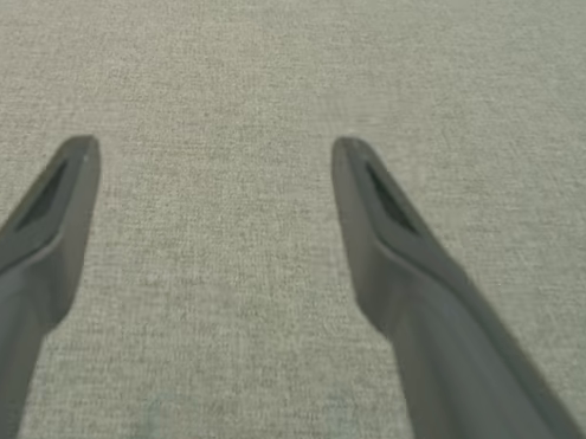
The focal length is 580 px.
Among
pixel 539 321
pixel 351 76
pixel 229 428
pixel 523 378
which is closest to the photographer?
pixel 523 378

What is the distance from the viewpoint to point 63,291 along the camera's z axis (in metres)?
0.08

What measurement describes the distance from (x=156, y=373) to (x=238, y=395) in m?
0.02

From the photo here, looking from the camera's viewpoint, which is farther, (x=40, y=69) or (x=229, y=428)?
(x=40, y=69)

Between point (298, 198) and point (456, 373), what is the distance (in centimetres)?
15.2

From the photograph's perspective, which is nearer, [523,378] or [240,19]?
[523,378]

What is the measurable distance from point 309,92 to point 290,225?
79mm

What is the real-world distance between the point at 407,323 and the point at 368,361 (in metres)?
0.11

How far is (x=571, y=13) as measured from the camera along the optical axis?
0.35 meters

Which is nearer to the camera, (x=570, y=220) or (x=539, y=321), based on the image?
(x=539, y=321)

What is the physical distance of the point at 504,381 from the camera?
7.0cm

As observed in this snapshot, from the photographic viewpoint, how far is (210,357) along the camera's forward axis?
0.18 m

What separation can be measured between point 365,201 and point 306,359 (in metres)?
0.10

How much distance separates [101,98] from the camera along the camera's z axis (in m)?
0.24

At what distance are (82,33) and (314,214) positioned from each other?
0.16 m

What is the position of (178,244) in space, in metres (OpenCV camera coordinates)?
(-0.039, 0.008, 0.199)

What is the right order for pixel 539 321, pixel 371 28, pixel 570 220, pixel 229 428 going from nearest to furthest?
pixel 229 428, pixel 539 321, pixel 570 220, pixel 371 28

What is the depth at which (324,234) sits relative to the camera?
0.21 m

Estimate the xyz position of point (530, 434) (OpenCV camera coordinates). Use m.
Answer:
(0.024, 0.021, 0.066)

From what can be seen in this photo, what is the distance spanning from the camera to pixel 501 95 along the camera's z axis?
281mm

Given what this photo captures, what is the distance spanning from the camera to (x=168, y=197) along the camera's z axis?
0.21 m

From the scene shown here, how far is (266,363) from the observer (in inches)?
7.07

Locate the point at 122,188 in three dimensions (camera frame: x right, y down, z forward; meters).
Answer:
(-0.063, -0.011, 0.210)
